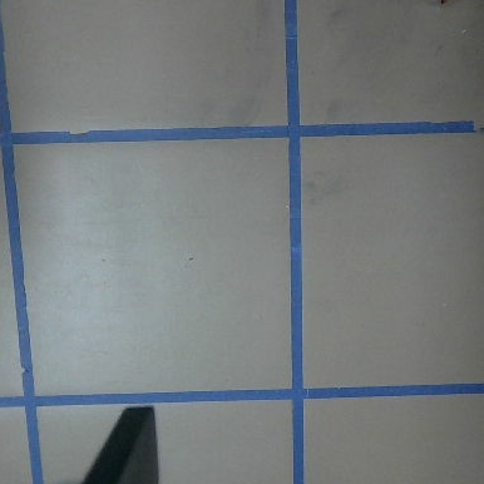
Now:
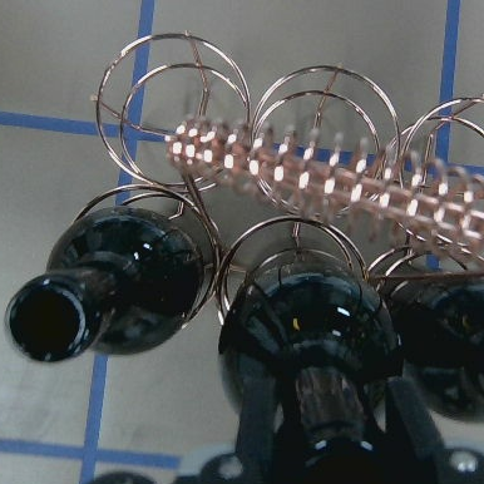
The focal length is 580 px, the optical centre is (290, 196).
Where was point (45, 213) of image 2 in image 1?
out of view
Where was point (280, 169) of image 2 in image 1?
moved
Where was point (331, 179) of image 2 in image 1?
moved
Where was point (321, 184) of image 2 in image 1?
moved
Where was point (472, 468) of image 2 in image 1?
on the gripper
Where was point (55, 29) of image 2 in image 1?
out of view
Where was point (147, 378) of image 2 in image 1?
[333, 60]
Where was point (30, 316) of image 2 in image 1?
out of view
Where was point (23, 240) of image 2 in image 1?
out of view
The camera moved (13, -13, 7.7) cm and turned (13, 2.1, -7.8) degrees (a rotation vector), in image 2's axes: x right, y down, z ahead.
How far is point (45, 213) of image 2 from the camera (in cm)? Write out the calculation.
Same point in image 1: out of view, so can't triangulate
Estimated depth ~ 42.9 cm
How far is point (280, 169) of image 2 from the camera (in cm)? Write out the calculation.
Same point in image 1: it moved, so can't triangulate
Estimated depth ~ 11.7 cm
